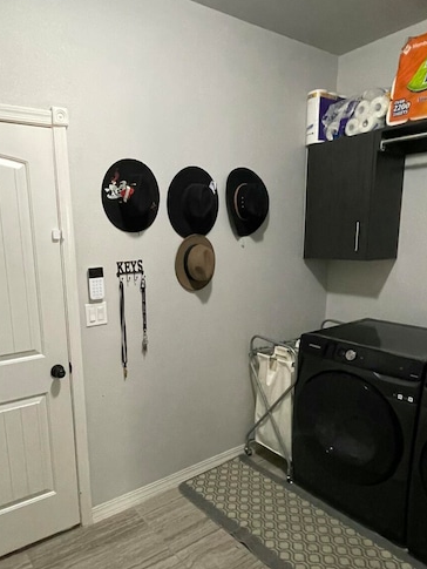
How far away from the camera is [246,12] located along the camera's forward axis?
2.41 m

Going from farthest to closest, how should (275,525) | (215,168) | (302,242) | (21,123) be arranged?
(302,242)
(215,168)
(275,525)
(21,123)

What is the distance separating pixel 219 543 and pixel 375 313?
1.89 metres

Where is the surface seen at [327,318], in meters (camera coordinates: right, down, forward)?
(0.90, 0.31, 3.25)

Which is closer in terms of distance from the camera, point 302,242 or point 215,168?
point 215,168

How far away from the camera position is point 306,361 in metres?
2.32

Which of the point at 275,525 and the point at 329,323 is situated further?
the point at 329,323

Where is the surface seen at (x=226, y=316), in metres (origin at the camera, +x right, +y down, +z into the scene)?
(0.07, 0.23, 2.57)

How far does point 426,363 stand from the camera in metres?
1.89

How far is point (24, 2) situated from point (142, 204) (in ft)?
3.16

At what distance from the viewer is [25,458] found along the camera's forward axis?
177 cm

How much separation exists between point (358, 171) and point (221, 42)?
3.63ft

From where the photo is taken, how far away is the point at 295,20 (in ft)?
8.31

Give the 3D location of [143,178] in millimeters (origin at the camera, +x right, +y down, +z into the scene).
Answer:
(-383, -535, 2093)

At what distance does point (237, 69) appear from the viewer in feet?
8.16

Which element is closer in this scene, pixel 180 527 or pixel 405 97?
pixel 180 527

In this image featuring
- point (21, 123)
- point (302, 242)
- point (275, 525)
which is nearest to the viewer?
point (21, 123)

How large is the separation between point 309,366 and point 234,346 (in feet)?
1.75

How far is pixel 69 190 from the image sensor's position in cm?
184

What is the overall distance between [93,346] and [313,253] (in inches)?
66.7

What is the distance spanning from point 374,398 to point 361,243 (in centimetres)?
102

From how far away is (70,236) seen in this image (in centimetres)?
183

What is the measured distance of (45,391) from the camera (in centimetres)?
182
